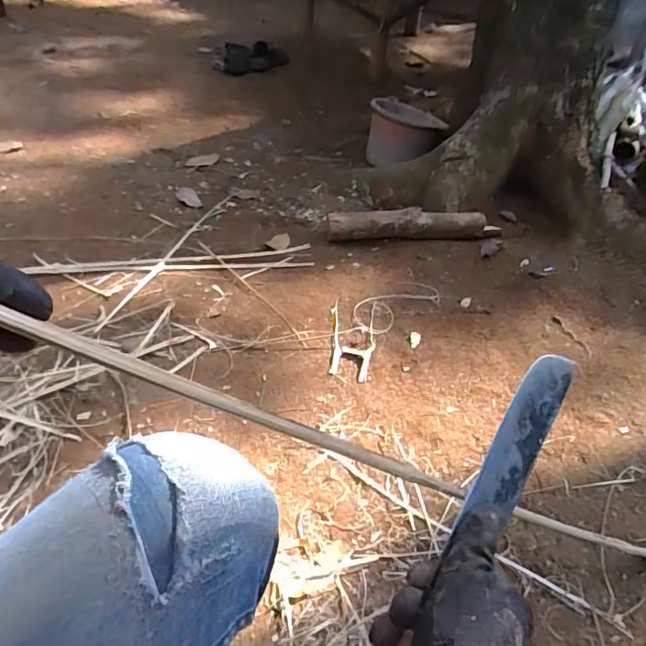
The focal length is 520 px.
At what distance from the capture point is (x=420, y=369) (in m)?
0.970

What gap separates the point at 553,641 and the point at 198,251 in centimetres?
101.1

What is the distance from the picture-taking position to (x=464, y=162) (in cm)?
146.3

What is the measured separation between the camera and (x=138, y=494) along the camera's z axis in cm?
28.2

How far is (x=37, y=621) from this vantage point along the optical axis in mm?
254

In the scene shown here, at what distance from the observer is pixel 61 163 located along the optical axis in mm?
1645

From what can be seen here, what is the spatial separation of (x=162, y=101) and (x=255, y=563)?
2011 millimetres

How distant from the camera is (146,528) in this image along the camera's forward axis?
274mm

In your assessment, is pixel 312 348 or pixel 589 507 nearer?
pixel 589 507

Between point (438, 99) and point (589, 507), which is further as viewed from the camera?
point (438, 99)

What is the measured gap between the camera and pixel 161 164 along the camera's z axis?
1600 millimetres

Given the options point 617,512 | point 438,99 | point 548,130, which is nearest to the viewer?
point 617,512

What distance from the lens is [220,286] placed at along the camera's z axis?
116.6 centimetres

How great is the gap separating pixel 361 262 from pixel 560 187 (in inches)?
26.27

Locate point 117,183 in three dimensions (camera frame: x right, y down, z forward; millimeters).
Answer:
(-591, -401, 1492)

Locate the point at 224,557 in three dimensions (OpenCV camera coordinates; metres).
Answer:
(-0.053, 0.125, 0.276)

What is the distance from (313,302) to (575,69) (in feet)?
3.311

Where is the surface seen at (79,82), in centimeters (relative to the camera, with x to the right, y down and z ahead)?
(-98.1, -97.0, 208.5)

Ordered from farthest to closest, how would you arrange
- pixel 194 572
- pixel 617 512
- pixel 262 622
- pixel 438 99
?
pixel 438 99 > pixel 617 512 > pixel 262 622 > pixel 194 572

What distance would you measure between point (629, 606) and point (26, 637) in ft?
2.214

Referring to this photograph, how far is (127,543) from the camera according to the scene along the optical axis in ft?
0.877

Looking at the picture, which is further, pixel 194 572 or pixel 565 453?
pixel 565 453

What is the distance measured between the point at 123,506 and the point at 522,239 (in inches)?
53.36
